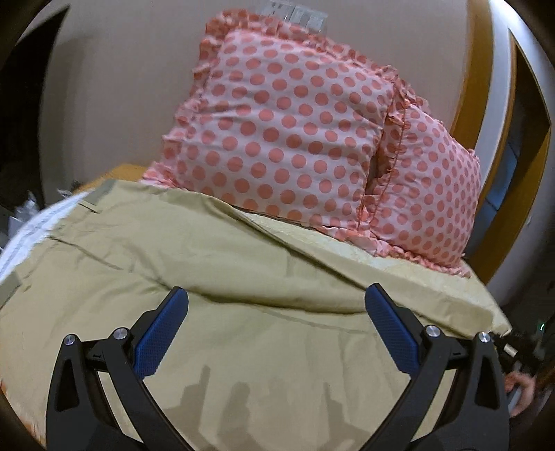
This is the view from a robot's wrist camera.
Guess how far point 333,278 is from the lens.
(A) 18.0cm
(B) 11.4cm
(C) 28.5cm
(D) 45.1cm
C
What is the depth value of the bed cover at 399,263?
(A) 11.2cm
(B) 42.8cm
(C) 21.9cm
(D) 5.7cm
B
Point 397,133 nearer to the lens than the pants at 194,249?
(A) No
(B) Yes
A
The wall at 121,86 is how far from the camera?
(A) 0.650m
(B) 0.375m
B
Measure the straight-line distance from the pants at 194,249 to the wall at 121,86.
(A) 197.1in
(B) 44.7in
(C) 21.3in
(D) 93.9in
C
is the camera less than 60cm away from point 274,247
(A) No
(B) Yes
B
